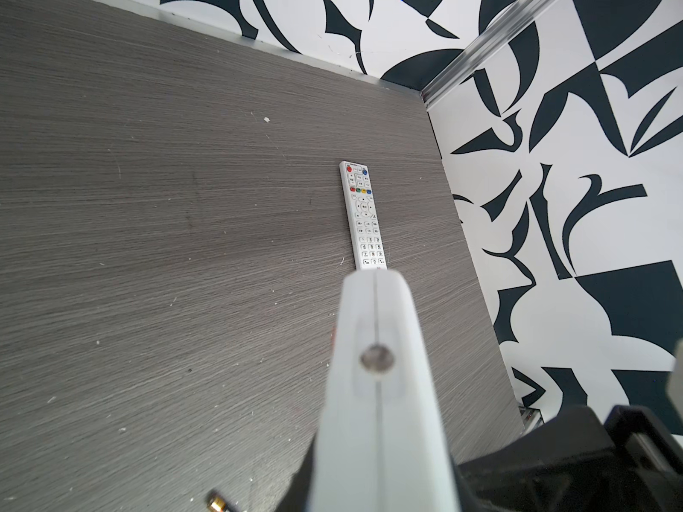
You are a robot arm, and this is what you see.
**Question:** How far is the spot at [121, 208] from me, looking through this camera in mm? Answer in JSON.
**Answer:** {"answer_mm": 302}

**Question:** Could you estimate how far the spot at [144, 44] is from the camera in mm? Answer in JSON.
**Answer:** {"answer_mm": 346}

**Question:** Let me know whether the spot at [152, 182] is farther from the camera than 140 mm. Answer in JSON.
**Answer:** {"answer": true}

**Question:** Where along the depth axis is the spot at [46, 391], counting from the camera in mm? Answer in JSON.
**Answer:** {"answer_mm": 253}

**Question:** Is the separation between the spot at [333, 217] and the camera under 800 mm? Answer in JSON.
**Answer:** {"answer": true}

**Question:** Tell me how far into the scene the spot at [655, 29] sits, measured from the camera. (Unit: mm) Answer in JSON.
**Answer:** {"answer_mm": 362}

